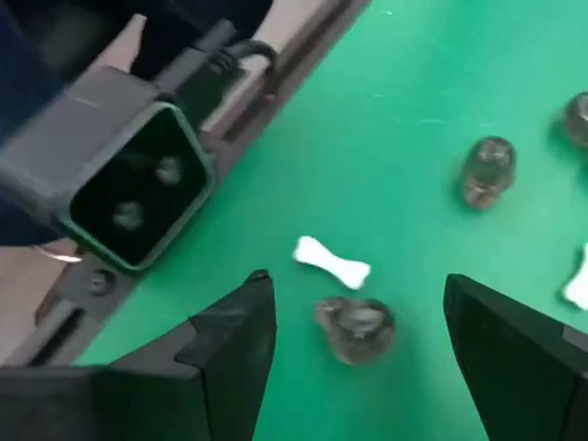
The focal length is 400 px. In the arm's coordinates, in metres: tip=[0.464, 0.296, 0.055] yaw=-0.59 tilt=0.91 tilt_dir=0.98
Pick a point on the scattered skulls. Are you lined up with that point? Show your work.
Scattered skulls: pixel (355, 328)
Where the gripper would land if it went straight down: (360, 314)
Offset right in the image ≈ -0.002 m
Offset up in the image ≈ -0.005 m
Image right, in the arm's axes = (cos(yaw), sin(yaw)) = (cos(-0.59), sin(-0.59)) = (0.831, -0.556)
Image up, in the arm's axes = (-sin(yaw), cos(yaw)) = (0.556, 0.831)
Move = offset right × image right + offset up × image up = -0.002 × (0.831, -0.556) + (-0.005) × (0.556, 0.831) = (-0.004, -0.003) m
New position = tip + move = (0.464, 0.296) + (-0.004, -0.003) = (0.460, 0.293) m
Length of the move = √((-0.004)² + (-0.003)²) = 0.005 m
Lined up (within 0.02 m)? 0.005 < 0.02, so yes
